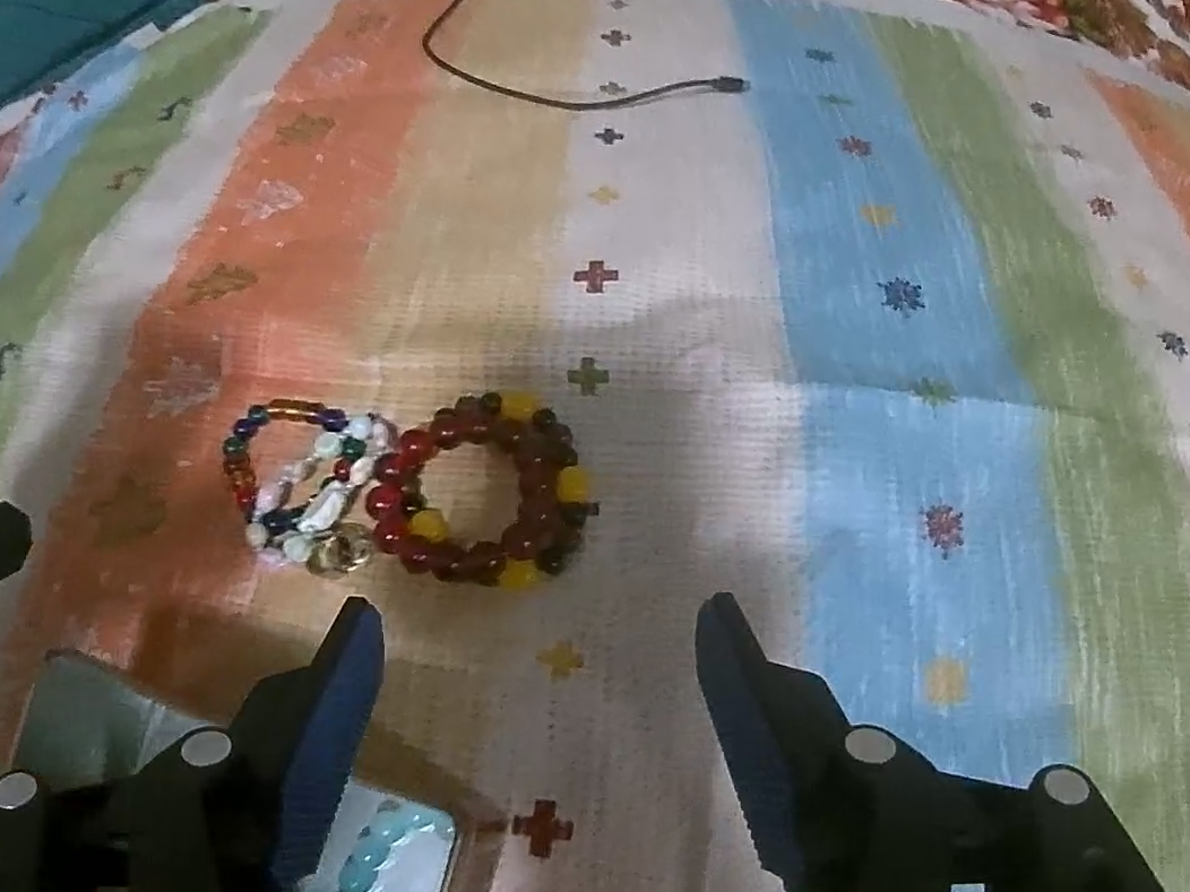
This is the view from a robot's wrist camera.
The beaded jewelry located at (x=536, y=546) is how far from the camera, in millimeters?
Looks like 246 millimeters.

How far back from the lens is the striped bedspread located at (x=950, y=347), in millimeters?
Estimated at 271 millimeters.

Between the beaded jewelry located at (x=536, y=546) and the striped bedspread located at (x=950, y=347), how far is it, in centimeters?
About 20.1 centimeters.

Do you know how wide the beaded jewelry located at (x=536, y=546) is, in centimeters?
About 8.3 centimeters across.

